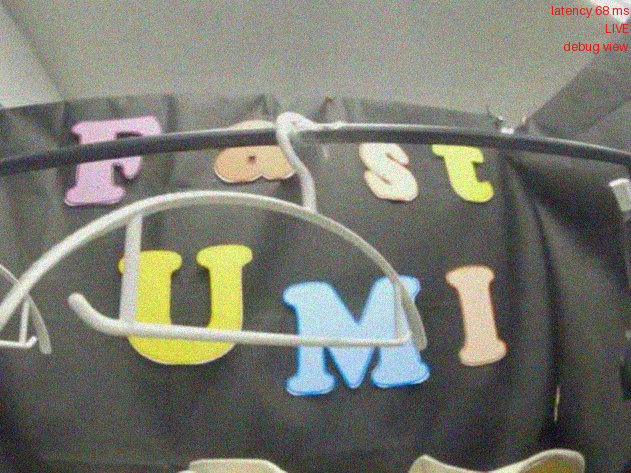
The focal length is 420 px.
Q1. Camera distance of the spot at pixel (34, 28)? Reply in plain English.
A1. I'd estimate 2.09m.

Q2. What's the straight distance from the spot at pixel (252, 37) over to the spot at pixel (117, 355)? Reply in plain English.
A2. About 2.44m.

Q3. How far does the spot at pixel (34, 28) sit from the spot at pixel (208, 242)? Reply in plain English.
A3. Roughly 2.61m in a straight line.

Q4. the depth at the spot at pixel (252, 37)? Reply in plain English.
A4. 2.43m.

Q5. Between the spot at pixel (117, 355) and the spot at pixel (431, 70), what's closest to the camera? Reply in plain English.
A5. That would be the spot at pixel (117, 355).

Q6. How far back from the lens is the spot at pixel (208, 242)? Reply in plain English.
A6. It's roughly 1.05m from the lens.

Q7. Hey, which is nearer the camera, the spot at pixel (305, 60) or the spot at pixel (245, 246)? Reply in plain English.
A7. It looks like the spot at pixel (245, 246) is nearer.

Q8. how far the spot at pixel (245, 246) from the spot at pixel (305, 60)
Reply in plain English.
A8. Around 2.10m, point to point.

